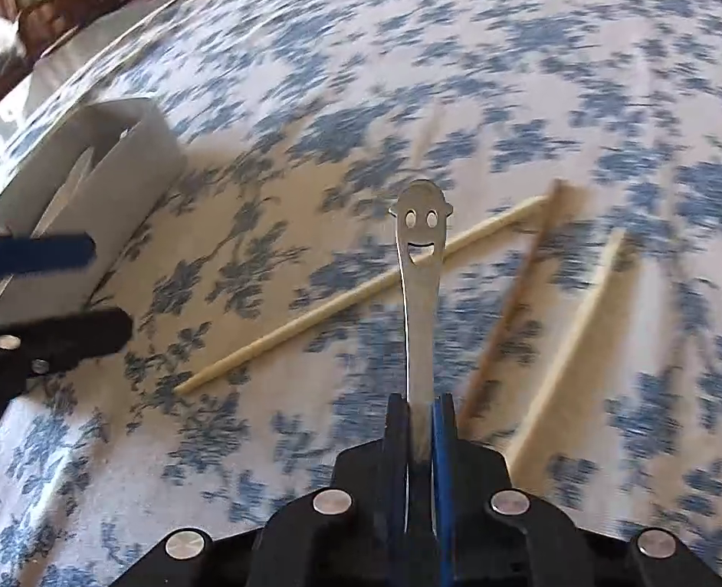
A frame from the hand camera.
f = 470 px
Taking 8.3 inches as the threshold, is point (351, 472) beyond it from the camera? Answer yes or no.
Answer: no
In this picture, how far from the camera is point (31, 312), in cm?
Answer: 21.8
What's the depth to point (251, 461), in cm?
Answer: 17.7
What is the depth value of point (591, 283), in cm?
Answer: 18.6
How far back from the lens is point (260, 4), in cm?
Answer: 51.5
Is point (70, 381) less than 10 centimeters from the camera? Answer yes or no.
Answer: no
